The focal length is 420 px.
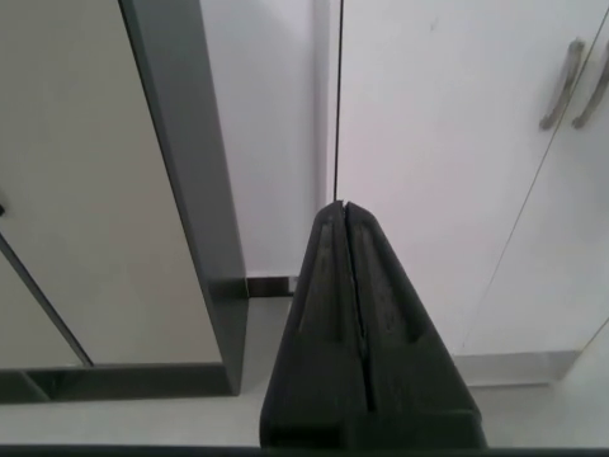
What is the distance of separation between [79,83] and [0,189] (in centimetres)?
17.7

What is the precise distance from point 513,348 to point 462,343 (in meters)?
0.10

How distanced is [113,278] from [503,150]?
20.30 inches

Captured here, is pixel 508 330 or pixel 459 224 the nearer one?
pixel 459 224

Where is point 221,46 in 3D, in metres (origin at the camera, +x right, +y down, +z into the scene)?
(-0.124, -0.272, 0.624)

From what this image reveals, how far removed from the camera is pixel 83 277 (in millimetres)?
565

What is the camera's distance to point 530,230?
0.53 meters

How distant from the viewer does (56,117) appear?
41.4 centimetres

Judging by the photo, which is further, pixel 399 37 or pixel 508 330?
pixel 508 330

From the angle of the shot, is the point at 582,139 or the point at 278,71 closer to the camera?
the point at 582,139

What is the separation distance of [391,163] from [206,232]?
11.20 inches

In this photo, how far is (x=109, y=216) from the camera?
1.636 feet

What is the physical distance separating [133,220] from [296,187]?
0.35 m

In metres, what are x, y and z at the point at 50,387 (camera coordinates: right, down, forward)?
(-0.478, 0.300, 0.776)

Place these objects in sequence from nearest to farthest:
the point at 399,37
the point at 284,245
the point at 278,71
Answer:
the point at 399,37 < the point at 278,71 < the point at 284,245

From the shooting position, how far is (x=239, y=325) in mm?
835

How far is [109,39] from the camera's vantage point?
1.211 feet

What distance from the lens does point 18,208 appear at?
486mm

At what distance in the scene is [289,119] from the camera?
70.2cm

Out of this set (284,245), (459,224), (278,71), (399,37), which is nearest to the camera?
(399,37)

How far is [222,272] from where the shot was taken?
697 mm

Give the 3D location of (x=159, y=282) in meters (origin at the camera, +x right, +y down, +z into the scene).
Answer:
(-0.202, 0.075, 0.577)

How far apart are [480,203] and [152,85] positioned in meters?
0.39
